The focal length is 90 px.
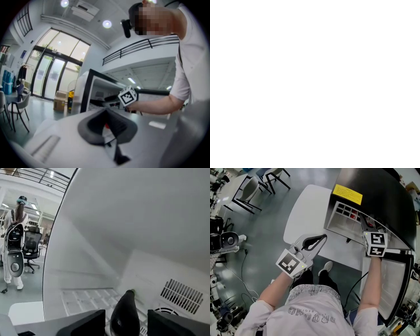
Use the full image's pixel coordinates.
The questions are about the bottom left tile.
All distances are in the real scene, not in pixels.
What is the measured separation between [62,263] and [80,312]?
0.098m

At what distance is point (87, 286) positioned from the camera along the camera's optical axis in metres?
0.209

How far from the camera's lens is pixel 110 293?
22.6cm

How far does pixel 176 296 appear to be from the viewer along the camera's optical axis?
0.120 m

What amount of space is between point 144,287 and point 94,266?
138 mm

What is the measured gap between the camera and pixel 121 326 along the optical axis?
0.230 feet

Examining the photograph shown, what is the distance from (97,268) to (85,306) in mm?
92

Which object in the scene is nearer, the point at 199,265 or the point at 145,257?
the point at 199,265

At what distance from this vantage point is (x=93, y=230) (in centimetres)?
18.1

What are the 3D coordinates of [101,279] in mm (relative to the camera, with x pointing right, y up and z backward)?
(-12, -74, -228)

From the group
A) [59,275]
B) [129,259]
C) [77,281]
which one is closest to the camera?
[59,275]

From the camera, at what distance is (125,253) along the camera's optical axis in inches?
9.62

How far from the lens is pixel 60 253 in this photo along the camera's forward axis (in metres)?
0.161

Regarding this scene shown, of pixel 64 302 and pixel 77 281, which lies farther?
pixel 77 281

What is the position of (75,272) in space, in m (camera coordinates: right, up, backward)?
(-0.066, -0.043, -0.185)

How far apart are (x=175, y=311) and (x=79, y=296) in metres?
0.209

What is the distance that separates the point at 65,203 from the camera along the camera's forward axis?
108mm

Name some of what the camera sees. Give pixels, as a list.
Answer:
- eggplant [125,316]
